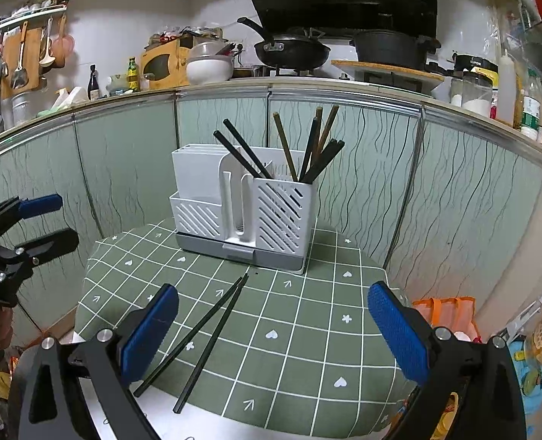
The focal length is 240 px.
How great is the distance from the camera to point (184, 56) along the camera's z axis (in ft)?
3.04

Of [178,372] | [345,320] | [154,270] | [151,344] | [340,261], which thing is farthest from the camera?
[340,261]

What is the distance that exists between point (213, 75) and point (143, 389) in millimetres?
918

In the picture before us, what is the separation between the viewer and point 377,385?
0.687 feet

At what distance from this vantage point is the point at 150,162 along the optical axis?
0.85 m

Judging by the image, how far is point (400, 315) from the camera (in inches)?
3.16

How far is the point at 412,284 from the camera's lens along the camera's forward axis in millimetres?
649

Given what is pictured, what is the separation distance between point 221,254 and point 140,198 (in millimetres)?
653

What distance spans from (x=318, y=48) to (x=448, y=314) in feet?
3.39

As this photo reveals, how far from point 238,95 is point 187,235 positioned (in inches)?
20.97

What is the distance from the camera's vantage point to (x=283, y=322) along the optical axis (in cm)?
30.1

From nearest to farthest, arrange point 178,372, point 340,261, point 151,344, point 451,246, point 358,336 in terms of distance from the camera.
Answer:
point 151,344, point 178,372, point 358,336, point 340,261, point 451,246

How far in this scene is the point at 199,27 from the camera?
35.73 inches

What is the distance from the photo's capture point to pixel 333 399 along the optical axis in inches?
7.94

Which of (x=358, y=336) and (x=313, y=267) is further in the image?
(x=313, y=267)

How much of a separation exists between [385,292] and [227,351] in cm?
23.3

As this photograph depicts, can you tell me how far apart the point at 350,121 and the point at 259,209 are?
16.19 inches

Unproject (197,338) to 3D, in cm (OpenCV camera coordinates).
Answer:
(-9.6, 15.6, 27.0)

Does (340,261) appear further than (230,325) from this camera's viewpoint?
Yes

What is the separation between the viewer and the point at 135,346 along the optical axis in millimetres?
64

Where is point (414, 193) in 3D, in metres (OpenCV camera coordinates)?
(0.386, -0.073, 0.544)

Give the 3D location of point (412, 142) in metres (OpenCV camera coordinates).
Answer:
(0.365, -0.202, 0.504)

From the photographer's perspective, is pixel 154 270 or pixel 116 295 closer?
pixel 116 295
